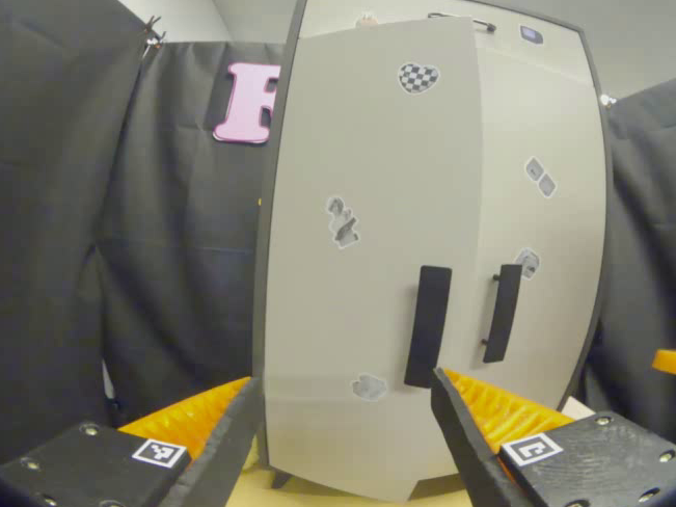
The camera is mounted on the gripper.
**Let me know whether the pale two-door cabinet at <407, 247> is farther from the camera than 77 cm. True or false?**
False.

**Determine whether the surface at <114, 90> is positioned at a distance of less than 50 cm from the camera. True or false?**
False.

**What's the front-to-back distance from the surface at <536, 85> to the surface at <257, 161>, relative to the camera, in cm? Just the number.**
57.7

